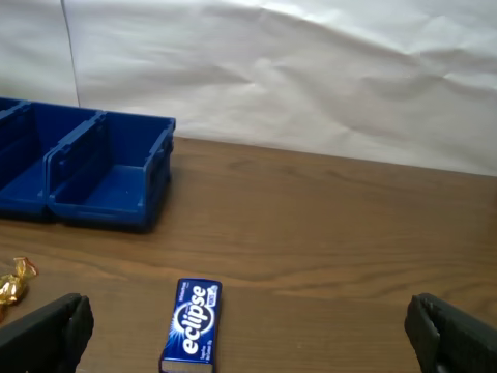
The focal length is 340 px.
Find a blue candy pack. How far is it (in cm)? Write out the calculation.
Location: (188, 352)
Endpoints: (171, 324), (217, 328)
Apparent size = √((217 − 171)² + (328 − 324)²) = 46 px
Real size ≈ 3.4 cm
Depth = focal length × real size ÷ apparent size = 340 × 3.4 ÷ 46 = 25.1 cm
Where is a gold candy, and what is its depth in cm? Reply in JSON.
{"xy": [9, 288], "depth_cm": 27.1}
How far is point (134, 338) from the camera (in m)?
0.266
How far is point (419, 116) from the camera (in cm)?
57.0
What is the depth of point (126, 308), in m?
0.289
